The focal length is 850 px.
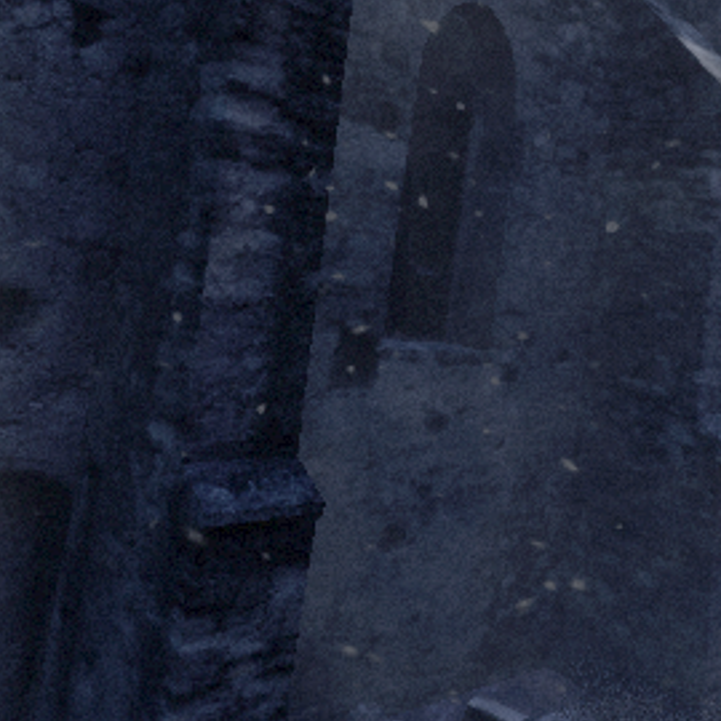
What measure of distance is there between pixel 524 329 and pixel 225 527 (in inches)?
148

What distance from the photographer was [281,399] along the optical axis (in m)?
4.35

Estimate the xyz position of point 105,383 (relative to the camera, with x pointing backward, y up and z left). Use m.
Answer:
(-4.91, -0.07, 1.37)

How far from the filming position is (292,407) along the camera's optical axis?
14.4 feet

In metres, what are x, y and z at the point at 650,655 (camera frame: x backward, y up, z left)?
(-7.14, -2.19, -2.27)

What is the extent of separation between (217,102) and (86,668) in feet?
9.47

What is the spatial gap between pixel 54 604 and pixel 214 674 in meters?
1.51

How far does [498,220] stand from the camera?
6769mm

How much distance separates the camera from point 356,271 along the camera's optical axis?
597 centimetres

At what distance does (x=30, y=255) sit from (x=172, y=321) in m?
1.05

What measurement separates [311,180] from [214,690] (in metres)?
2.30

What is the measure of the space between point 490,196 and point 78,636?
4125 mm

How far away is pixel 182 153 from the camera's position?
4240 mm

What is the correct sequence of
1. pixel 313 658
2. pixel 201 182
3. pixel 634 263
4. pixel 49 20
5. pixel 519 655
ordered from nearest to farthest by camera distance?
pixel 201 182
pixel 49 20
pixel 313 658
pixel 634 263
pixel 519 655

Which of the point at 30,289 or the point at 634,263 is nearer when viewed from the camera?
the point at 30,289

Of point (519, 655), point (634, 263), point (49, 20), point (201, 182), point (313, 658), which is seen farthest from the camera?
point (519, 655)

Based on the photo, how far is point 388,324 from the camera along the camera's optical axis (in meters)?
6.73

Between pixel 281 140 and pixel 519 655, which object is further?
pixel 519 655

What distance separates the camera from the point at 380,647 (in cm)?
679

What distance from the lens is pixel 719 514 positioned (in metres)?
6.67

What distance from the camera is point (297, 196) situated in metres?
4.19

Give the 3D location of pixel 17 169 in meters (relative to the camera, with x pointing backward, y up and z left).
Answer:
(-4.57, 1.03, 1.81)

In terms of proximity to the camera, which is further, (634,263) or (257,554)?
(634,263)
